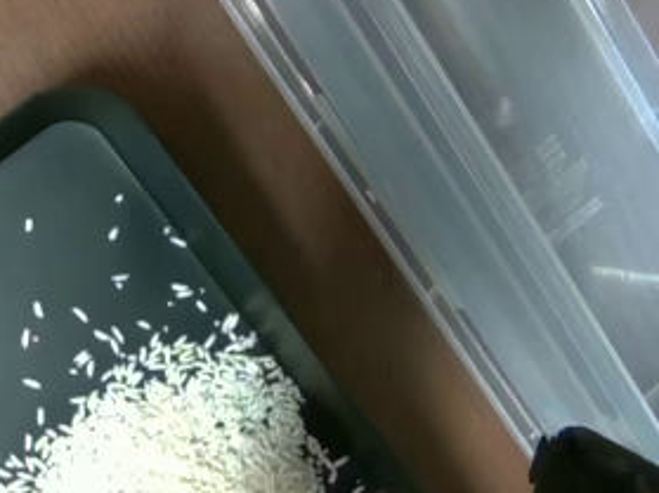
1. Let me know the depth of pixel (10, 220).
25.8 cm.
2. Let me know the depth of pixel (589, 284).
35.1 cm.
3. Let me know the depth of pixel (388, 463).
32.5 cm.
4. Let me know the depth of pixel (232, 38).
28.4 cm.
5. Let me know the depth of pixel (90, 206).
26.9 cm.
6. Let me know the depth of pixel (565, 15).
33.5 cm.
